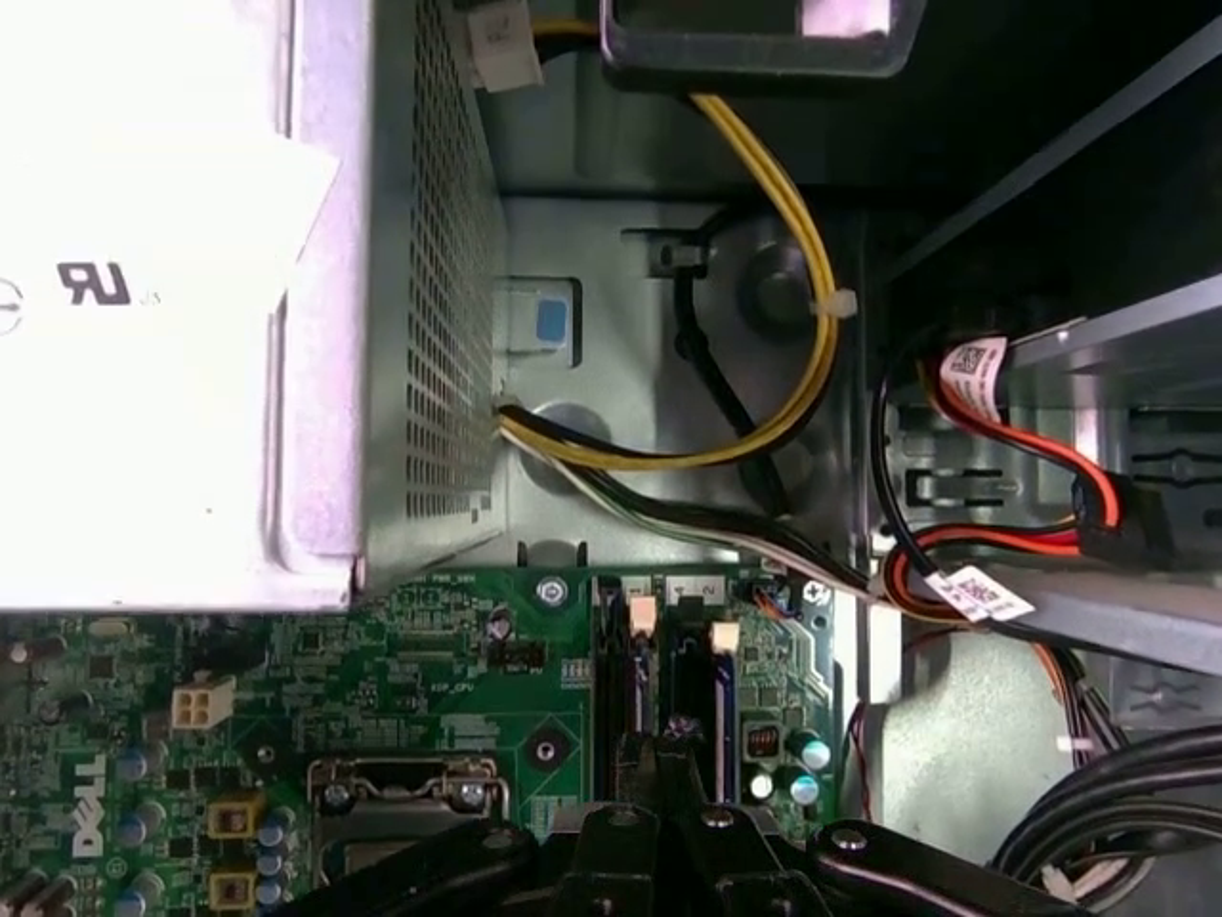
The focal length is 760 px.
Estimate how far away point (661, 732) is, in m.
0.20
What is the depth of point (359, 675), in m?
0.20
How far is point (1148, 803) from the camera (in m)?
0.15
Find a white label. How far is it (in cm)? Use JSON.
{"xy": [969, 371], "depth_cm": 15.8}
